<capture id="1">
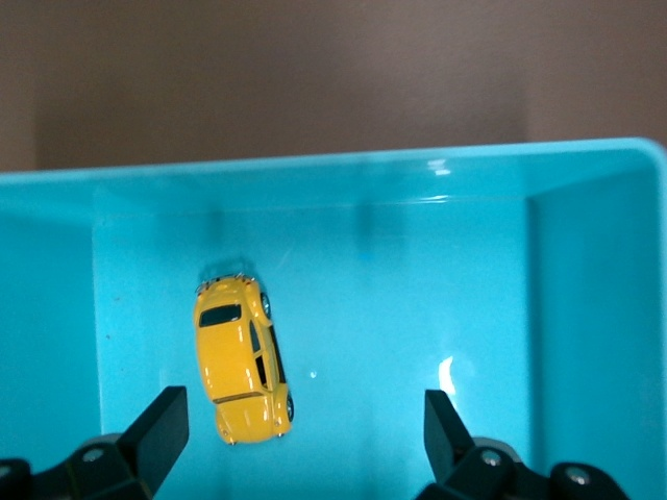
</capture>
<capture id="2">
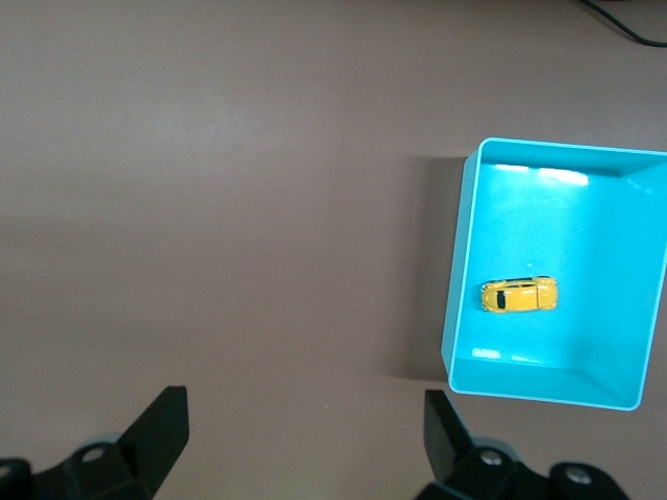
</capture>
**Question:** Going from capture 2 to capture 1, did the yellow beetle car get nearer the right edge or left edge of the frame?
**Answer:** left edge

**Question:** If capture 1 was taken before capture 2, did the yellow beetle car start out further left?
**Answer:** yes

